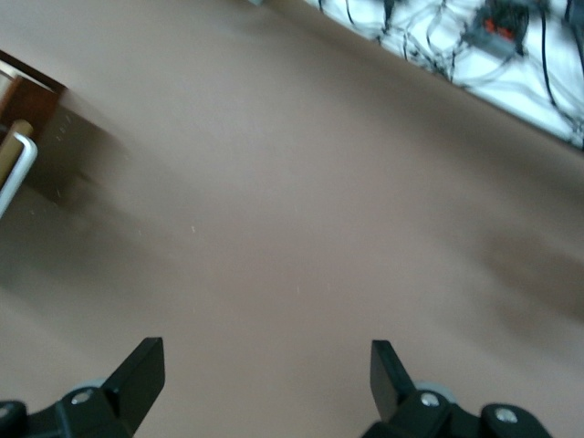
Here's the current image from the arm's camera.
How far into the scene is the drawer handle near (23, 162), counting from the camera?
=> The drawer handle near (23, 162) is at a depth of 51.6 centimetres.
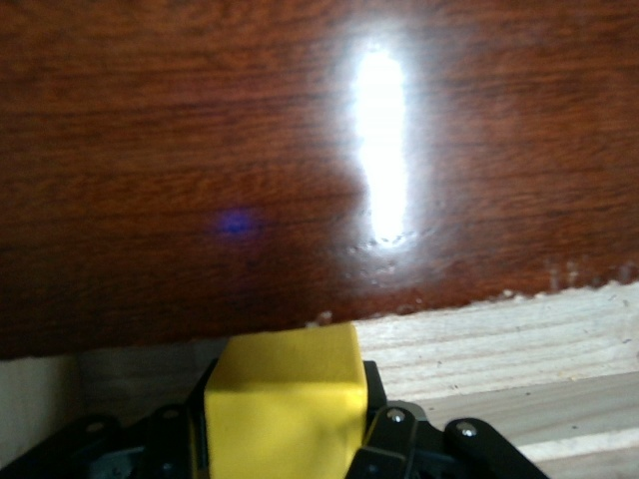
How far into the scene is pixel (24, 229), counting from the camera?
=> Pixel (24, 229) is at a depth of 7.6 centimetres.
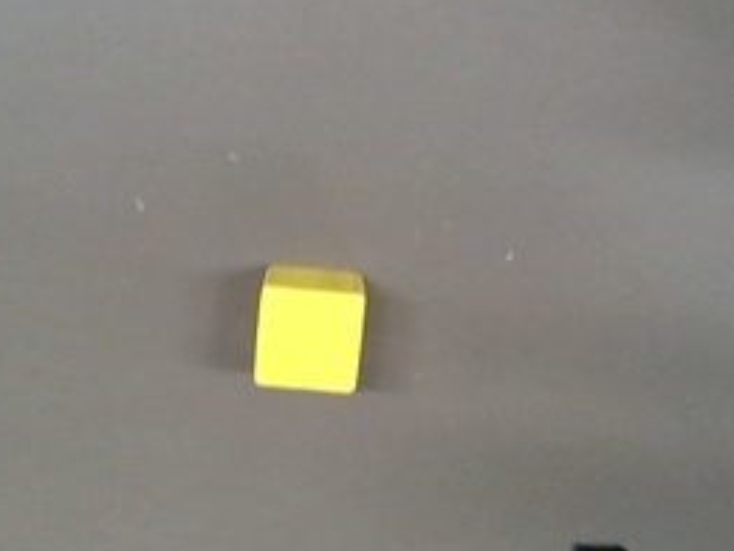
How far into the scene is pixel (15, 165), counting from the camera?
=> Pixel (15, 165) is at a depth of 55.6 centimetres.
